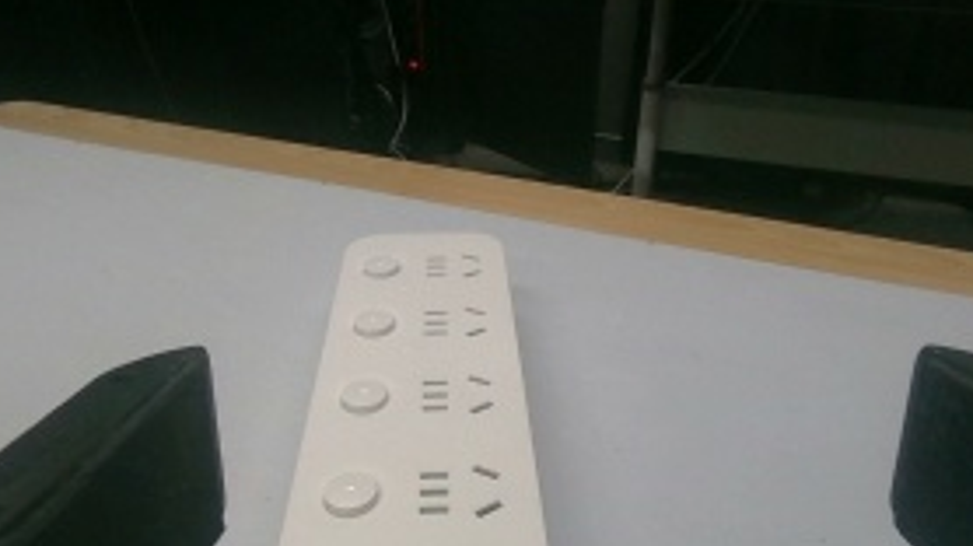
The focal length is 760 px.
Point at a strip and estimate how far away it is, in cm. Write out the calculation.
Position in the image: (418, 470)
Opposite edges: (292, 491), (540, 491)
Apparent span = 540 - 292 = 248 px
Actual span ≈ 6.7 cm
Distance from the camera = focal length · actual span / apparent span = 760 · 6.7 / 248 = 20.5 cm
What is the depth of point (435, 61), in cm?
219.1
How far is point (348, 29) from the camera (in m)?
1.805
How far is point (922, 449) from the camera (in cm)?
8.8
